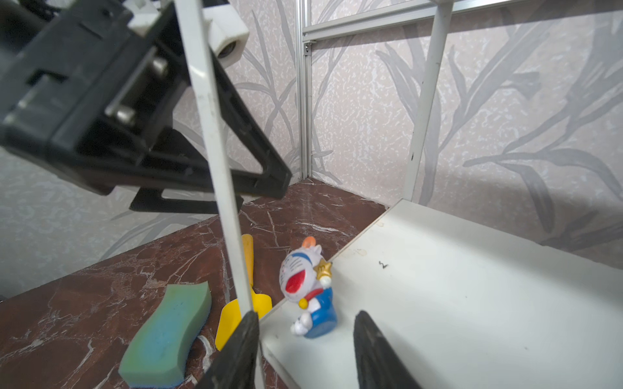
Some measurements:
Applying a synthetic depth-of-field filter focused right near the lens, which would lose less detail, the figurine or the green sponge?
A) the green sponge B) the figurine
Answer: B
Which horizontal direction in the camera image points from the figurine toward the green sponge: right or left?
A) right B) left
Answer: B
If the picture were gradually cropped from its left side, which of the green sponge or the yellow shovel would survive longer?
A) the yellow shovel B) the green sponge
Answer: A
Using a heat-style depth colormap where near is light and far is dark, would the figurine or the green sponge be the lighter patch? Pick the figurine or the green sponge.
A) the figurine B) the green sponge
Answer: A
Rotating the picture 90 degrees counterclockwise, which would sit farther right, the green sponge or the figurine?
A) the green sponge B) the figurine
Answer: A
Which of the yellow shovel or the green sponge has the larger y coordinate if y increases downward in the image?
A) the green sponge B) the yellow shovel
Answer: A
